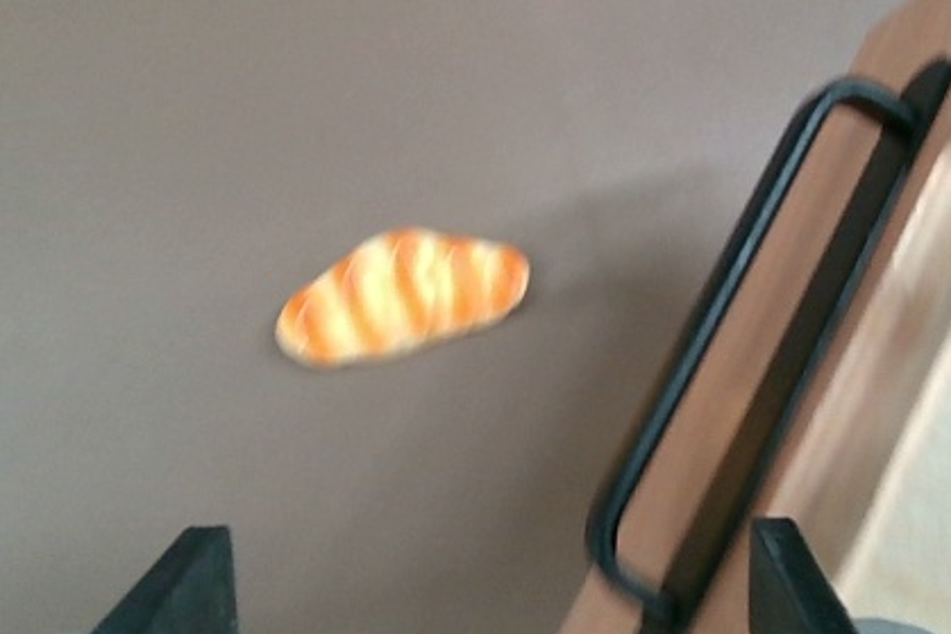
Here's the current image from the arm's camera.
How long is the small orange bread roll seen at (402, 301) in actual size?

5.6 inches

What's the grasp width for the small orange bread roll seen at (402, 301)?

2.6 inches

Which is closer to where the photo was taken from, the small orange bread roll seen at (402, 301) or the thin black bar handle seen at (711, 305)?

The thin black bar handle

